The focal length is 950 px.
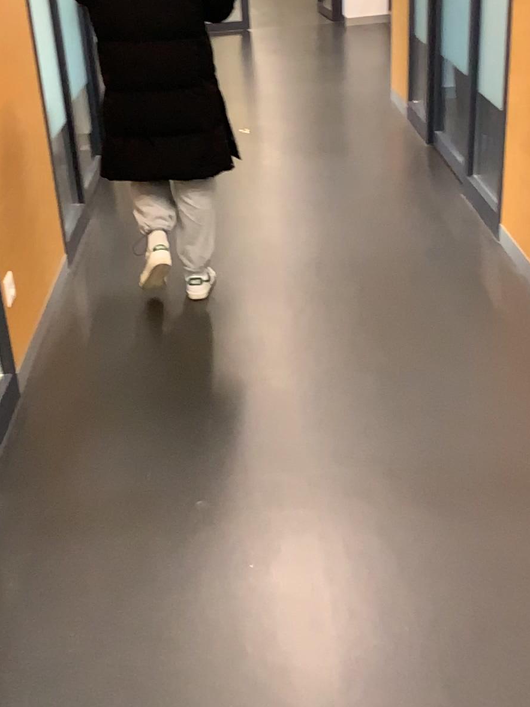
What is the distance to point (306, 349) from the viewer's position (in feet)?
10.6

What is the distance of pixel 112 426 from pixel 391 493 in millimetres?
875

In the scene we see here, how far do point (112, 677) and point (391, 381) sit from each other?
1.37 metres

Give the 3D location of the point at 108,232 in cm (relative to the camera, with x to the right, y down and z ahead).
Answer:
(-73, -56, 437)

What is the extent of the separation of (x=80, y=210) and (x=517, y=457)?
2.75m

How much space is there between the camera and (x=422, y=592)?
2.15 meters

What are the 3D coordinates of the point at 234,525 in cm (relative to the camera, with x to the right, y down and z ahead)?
(-8, 43, 241)

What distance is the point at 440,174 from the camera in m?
4.85

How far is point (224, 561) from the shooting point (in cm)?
229

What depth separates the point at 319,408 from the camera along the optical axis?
9.47ft

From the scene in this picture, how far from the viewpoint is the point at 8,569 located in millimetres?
2295

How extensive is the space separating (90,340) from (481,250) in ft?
5.39

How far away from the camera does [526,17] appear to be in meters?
3.44

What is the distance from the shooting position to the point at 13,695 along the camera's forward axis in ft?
6.39

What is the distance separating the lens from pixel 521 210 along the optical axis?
3.71m

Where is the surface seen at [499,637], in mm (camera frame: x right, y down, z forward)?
(479, 581, 2022)

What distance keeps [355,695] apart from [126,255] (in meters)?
2.57
